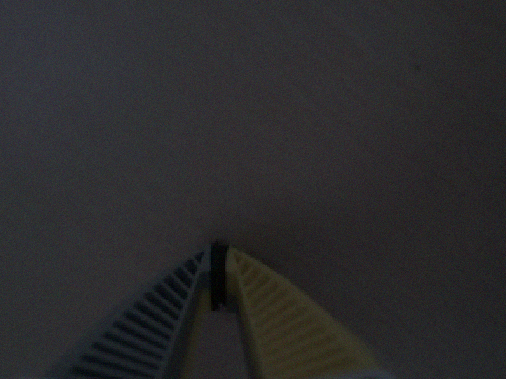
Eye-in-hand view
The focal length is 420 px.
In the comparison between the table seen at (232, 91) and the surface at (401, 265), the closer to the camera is the table seen at (232, 91).
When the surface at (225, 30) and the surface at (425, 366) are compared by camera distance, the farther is the surface at (425, 366).
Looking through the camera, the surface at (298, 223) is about 0.11 m away.
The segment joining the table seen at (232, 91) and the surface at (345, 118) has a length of 0.03 m.
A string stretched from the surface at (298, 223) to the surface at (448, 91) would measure 0.05 m.
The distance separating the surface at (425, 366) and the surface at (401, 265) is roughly 0.04 m.
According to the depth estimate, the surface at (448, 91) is 0.10 m from the camera.
